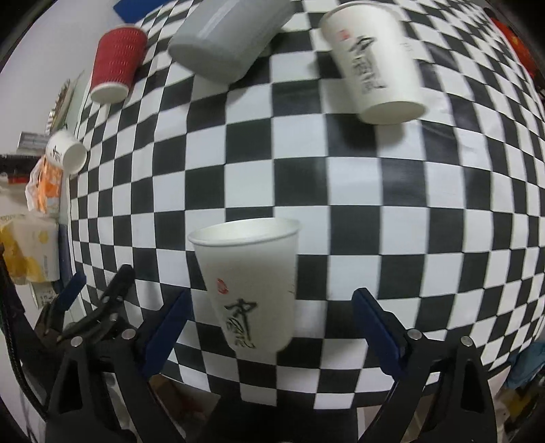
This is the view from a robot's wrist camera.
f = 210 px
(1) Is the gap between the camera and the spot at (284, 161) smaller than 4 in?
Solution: no
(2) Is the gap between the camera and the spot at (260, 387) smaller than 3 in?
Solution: no
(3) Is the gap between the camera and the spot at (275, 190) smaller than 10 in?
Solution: yes
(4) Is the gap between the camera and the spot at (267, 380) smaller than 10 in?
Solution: yes
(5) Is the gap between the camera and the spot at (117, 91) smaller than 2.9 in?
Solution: no
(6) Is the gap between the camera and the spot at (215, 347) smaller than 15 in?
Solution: yes
